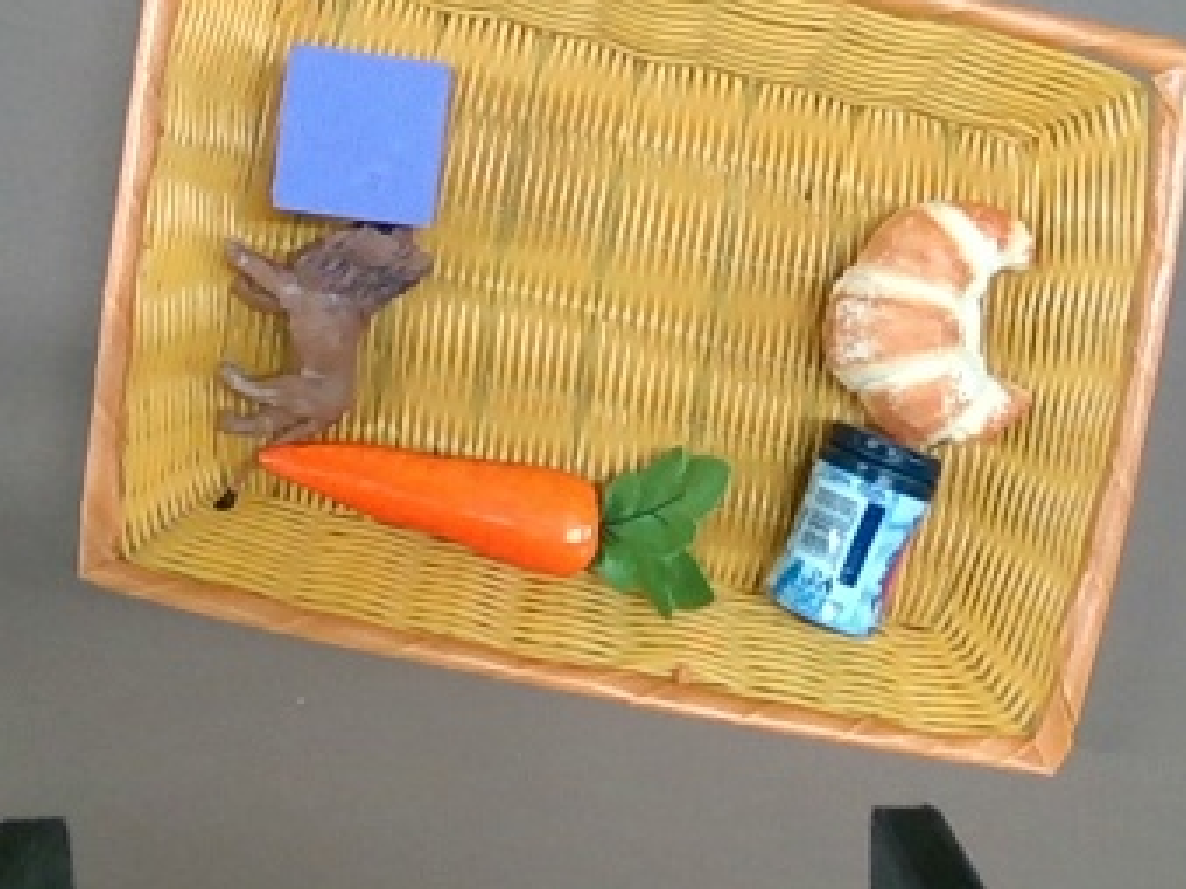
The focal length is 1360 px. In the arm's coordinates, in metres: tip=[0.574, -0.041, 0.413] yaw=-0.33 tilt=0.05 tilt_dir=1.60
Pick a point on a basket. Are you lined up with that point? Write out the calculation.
Basket: at (687, 120)
Where the gripper would land: (550, 411)
Error right in the picture ≈ 0.059 m
Error up in the picture ≈ 0.121 m
Picture right, in the arm's axes = (cos(yaw), sin(yaw)) = (cos(-0.33), sin(-0.33)) = (0.946, -0.324)
Picture up, in the arm's axes = (-sin(yaw), cos(yaw)) = (0.324, 0.946)
Move = error right × picture right + error up × picture up = 0.059 × (0.946, -0.324) + 0.121 × (0.324, 0.946) = (0.095, 0.095) m
Target = tip + move = (0.574, -0.041) + (0.095, 0.095) = (0.669, 0.054) m
Length of the move = √(0.095² + 0.095²) = 0.134 m
Lined up (within 0.02 m)? 0.134 ≥ 0.02, so no
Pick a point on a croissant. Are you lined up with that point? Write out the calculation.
Croissant: at (904, 351)
Where the gripper would land: (550, 411)
Error right in the picture ≈ 0.139 m
Error up in the picture ≈ 0.026 m
Picture right, in the arm's axes = (cos(yaw), sin(yaw)) = (cos(-0.33), sin(-0.33)) = (0.946, -0.324)
Picture up, in the arm's axes = (-sin(yaw), cos(yaw)) = (0.324, 0.946)
Move = error right × picture right + error up × picture up = 0.139 × (0.946, -0.324) + 0.026 × (0.324, 0.946) = (0.140, -0.020) m
Target = tip + move = (0.574, -0.041) + (0.140, -0.020) = (0.714, -0.061) m
Length of the move = √(0.140² + (-0.020)²) = 0.141 m
Lined up (within 0.02 m)? 0.141 ≥ 0.02, so no
